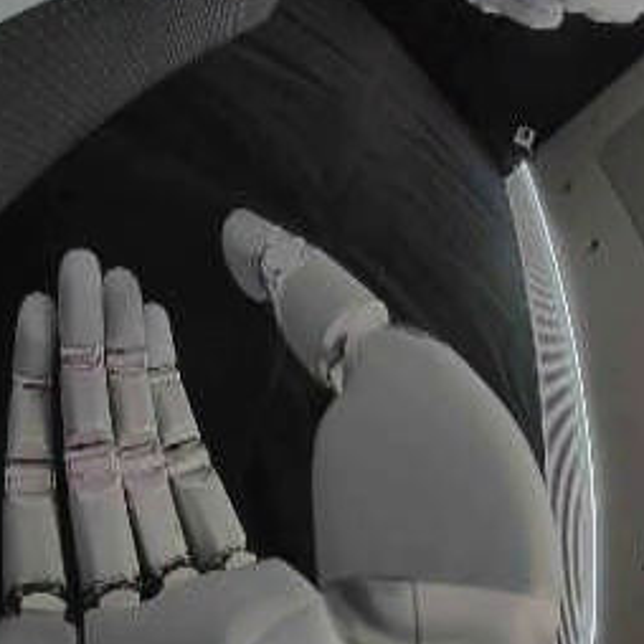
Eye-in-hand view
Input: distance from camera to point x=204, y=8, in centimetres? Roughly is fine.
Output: Roughly 36 centimetres from the viewpoint.
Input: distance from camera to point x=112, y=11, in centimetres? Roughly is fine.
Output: Roughly 21 centimetres from the viewpoint.
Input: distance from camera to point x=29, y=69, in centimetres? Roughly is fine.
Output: Roughly 16 centimetres from the viewpoint.
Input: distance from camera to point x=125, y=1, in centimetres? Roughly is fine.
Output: Roughly 22 centimetres from the viewpoint.
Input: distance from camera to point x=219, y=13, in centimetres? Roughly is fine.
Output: Roughly 41 centimetres from the viewpoint.
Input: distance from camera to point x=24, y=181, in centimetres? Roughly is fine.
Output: Roughly 21 centimetres from the viewpoint.
